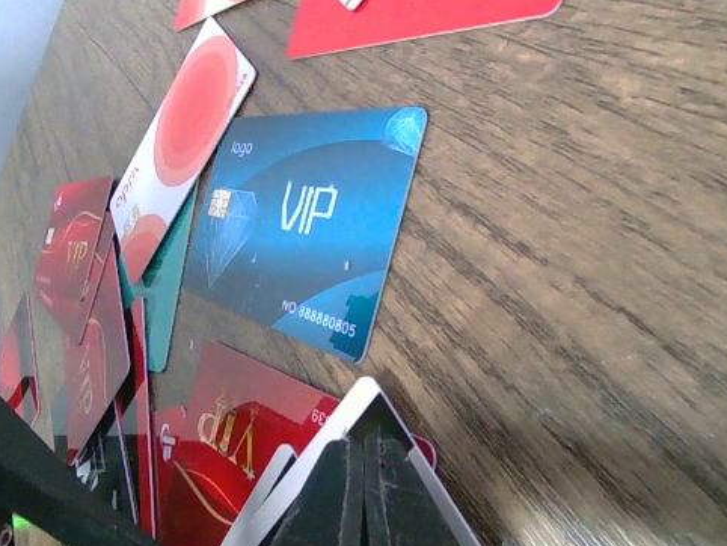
The surface at x=475, y=128 is at a depth of 4.3 inches.
Between the surface at x=214, y=335 and the surface at x=483, y=407, the greater distance from the camera belongs to the surface at x=214, y=335.
Seen from the camera, the surface at x=460, y=246 lies at a depth of 4.2 inches.
Seen from the camera, the surface at x=136, y=448 lies at a depth of 7.1 inches.
